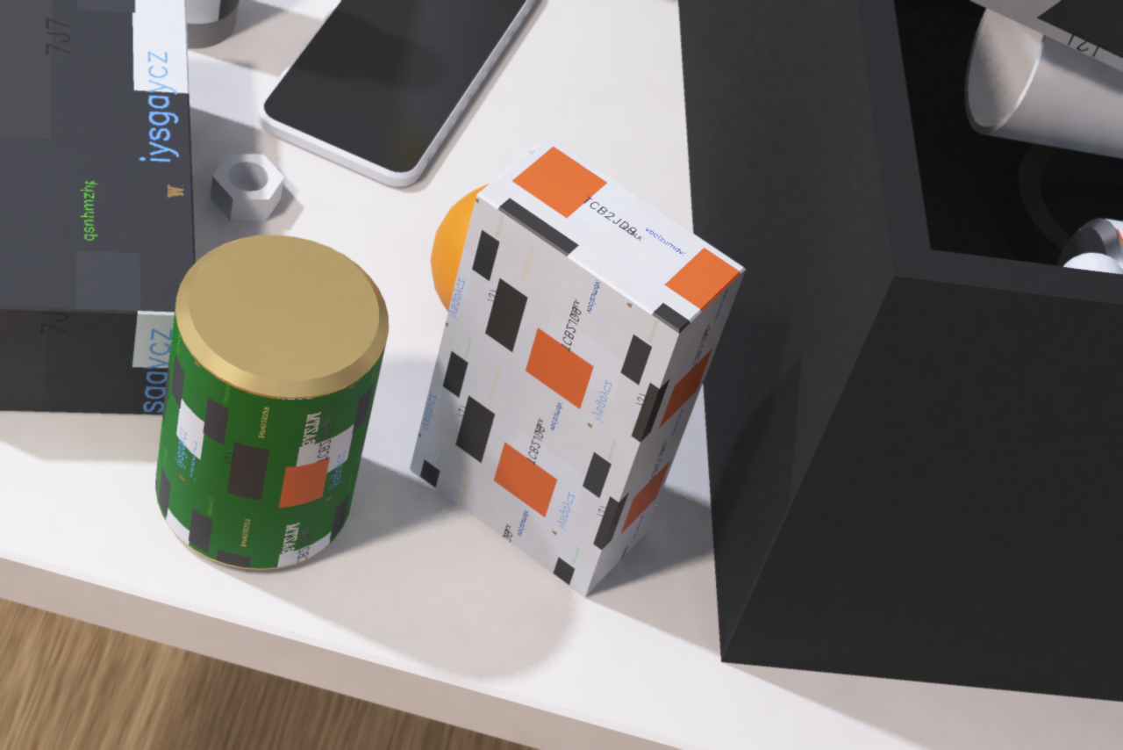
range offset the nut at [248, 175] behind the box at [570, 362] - 0.172 m.
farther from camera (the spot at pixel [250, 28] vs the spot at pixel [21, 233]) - The spot at pixel [250, 28].
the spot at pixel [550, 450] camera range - 0.886 m.
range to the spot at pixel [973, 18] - 1.187 m.
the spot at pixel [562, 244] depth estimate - 0.823 m.
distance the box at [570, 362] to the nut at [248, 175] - 0.232 m.
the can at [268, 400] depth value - 0.824 m.
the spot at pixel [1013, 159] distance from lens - 1.127 m.
